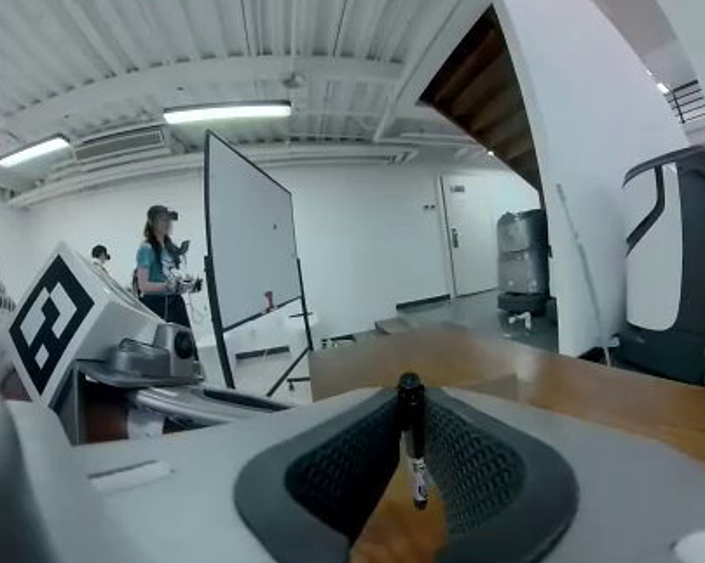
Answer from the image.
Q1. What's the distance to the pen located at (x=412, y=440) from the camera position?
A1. Roughly 0.10 m

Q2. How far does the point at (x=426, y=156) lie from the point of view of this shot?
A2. Roughly 3.61 m

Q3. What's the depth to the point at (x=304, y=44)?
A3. Roughly 1.67 m

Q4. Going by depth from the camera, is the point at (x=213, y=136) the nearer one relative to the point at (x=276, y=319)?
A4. Yes

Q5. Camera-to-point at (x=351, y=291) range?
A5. Roughly 3.56 m

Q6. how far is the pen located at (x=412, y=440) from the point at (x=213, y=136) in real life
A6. Roughly 1.37 m

